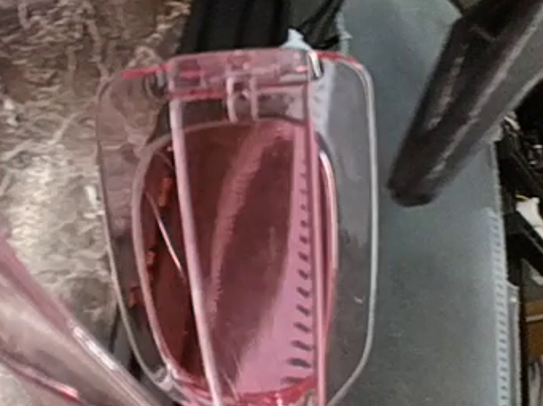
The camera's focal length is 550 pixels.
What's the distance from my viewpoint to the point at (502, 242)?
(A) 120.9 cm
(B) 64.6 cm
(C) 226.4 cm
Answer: (B)
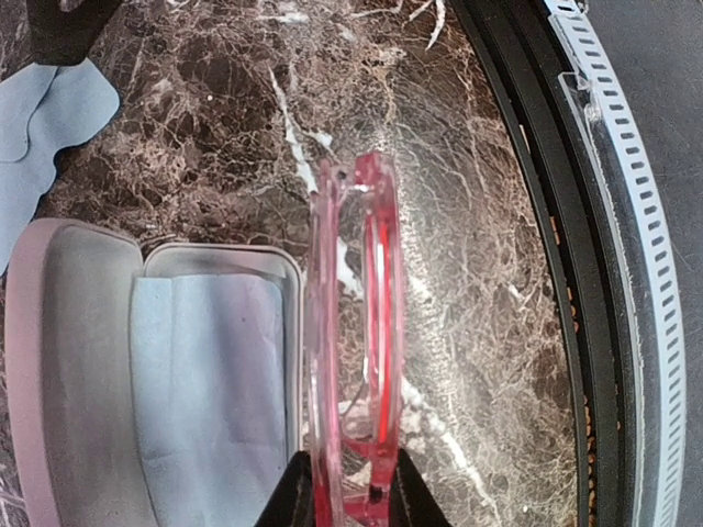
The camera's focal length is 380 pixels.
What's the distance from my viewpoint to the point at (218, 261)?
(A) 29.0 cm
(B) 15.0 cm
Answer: (B)
